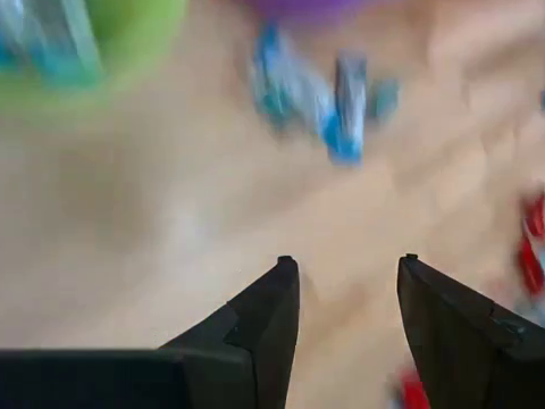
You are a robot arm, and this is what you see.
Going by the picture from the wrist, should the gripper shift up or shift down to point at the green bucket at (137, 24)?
up
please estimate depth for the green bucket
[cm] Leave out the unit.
25.1
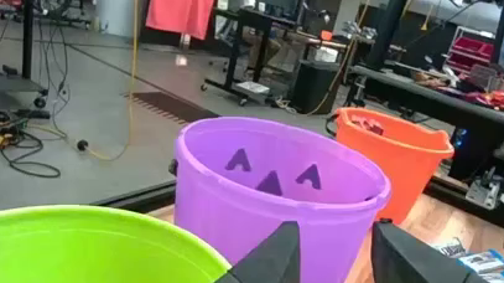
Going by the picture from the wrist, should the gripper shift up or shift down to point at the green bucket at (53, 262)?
down
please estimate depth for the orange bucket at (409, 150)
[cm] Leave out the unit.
47.5
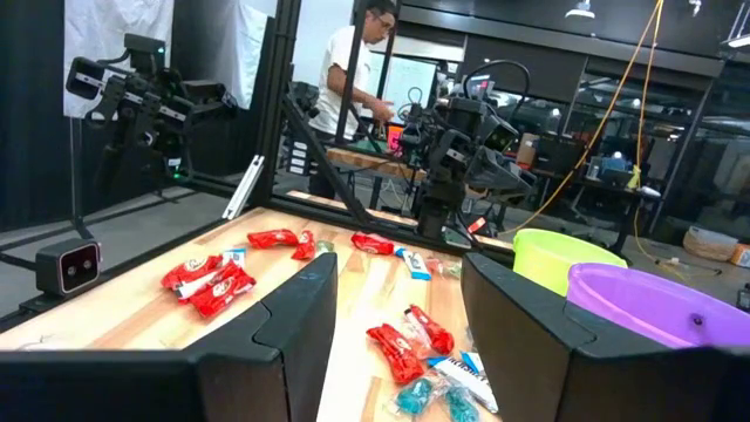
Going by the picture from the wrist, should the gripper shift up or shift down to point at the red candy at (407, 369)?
down
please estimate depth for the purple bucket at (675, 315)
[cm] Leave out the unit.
40.3
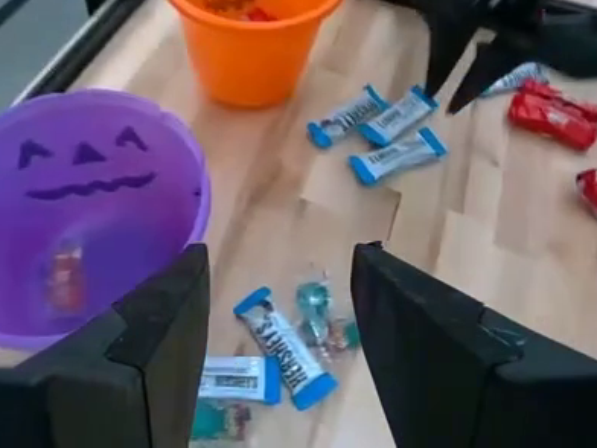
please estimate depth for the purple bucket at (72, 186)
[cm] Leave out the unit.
41.0
